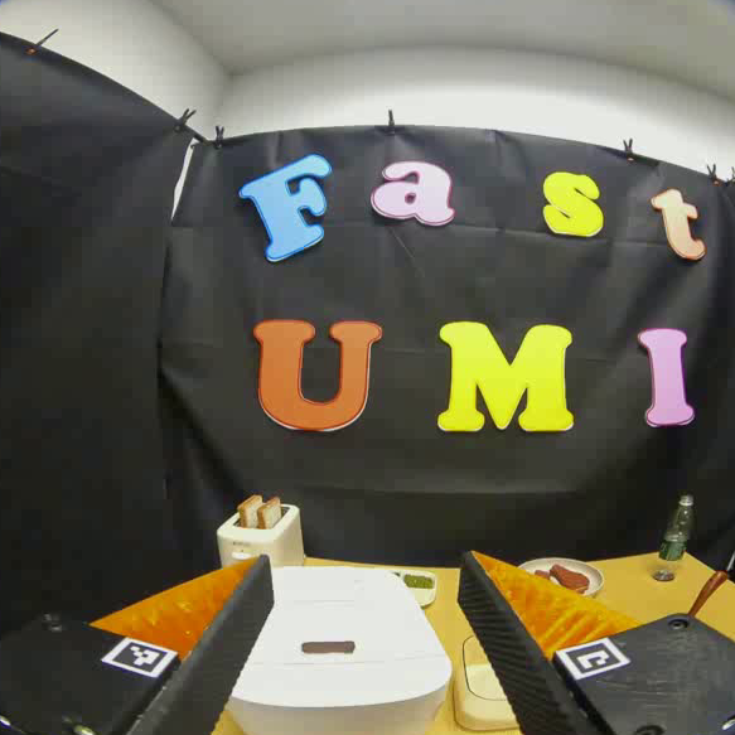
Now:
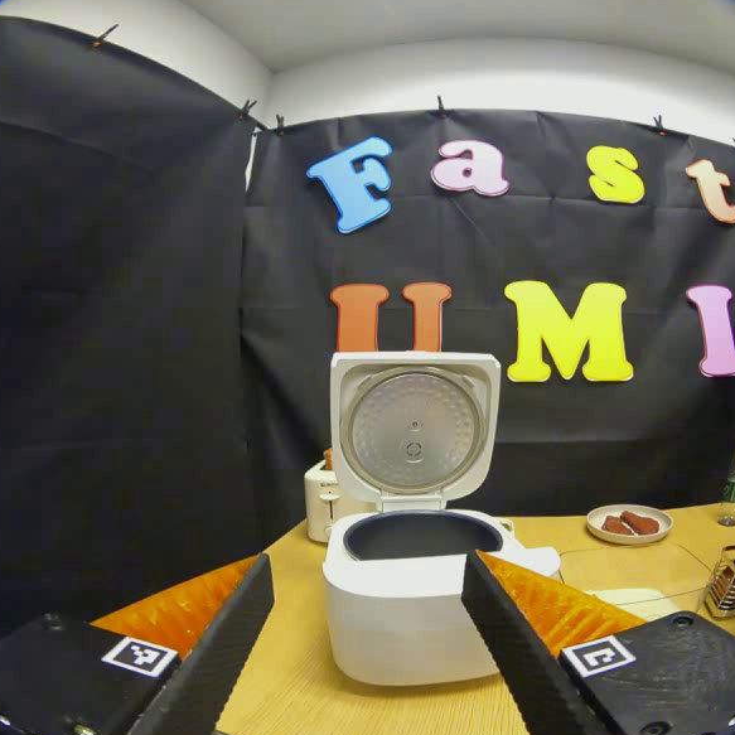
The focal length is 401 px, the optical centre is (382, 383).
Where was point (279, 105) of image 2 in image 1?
[225, 113]
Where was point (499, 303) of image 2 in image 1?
[433, 345]
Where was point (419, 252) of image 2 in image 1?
[351, 286]
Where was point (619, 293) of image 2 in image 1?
[564, 336]
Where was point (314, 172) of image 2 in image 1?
[247, 191]
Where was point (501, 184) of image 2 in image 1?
[446, 212]
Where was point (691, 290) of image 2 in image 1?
[643, 334]
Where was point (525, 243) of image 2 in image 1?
[466, 279]
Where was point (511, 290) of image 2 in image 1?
[447, 331]
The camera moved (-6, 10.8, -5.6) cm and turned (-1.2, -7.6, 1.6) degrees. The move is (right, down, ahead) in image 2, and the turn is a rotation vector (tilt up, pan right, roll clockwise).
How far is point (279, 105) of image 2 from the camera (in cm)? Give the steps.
In image 1: (225, 113)
Lens distortion: too large to triangulate
Depth by eye ≈ 126.7 cm
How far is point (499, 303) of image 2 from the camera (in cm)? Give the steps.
In image 1: (433, 345)
Lens distortion: too large to triangulate
Depth by eye ≈ 102.6 cm
